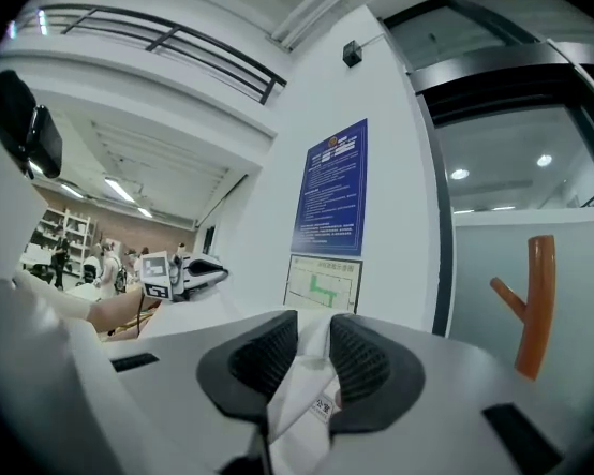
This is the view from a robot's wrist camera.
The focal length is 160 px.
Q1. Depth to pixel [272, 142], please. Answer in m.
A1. 1.205

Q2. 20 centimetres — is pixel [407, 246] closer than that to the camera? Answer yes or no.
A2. No

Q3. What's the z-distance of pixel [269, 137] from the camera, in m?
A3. 1.239

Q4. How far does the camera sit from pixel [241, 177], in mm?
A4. 1611

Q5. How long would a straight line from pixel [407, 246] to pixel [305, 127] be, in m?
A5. 0.826

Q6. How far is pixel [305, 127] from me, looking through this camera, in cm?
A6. 79.2

